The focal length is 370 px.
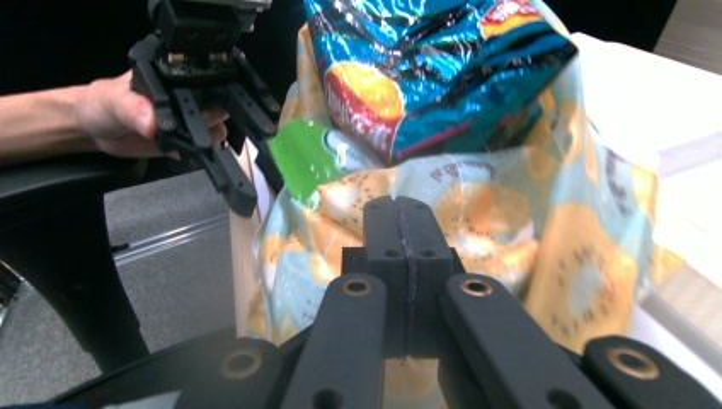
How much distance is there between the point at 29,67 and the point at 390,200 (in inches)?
50.35

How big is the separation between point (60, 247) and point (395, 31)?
1.208 ft

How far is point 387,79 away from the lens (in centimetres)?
16.6

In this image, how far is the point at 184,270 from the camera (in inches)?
47.41

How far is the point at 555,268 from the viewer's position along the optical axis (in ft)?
0.385

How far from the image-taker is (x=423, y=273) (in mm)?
80

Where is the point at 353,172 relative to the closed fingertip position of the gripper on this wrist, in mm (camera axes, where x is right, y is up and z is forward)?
(-12, 19, 39)

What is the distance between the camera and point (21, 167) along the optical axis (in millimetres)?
309

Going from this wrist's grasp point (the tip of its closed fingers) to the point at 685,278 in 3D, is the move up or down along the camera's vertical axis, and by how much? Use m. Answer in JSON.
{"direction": "down", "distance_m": 0.033}

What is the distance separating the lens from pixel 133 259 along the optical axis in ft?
4.172

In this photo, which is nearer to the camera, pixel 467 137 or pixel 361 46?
pixel 467 137

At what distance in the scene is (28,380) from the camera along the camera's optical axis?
3.209 ft

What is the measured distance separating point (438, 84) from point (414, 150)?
0.032 meters

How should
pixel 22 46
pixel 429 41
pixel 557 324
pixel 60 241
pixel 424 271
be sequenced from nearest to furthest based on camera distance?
pixel 424 271, pixel 557 324, pixel 429 41, pixel 60 241, pixel 22 46

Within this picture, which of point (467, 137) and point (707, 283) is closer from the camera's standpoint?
point (467, 137)

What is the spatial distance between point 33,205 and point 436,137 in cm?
33.5

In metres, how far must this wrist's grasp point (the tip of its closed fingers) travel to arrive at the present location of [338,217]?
0.032

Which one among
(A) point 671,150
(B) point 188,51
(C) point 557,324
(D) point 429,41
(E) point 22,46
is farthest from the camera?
(E) point 22,46

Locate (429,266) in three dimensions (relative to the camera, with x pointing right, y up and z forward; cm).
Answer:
(1.5, -1.4, 8.0)

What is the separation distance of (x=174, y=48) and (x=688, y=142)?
0.368 metres

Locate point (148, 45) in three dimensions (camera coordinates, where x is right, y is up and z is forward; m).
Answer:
(-0.136, 0.102, 0.236)

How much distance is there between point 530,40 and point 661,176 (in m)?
0.231

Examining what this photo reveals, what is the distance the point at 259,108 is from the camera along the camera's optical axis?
10.07 inches

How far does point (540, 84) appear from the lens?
134 millimetres

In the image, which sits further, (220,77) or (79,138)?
(79,138)

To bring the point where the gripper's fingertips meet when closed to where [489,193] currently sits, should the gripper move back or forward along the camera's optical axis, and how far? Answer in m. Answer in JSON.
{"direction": "forward", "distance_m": 0.030}

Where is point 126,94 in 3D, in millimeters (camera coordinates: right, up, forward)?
(-155, 72, 243)
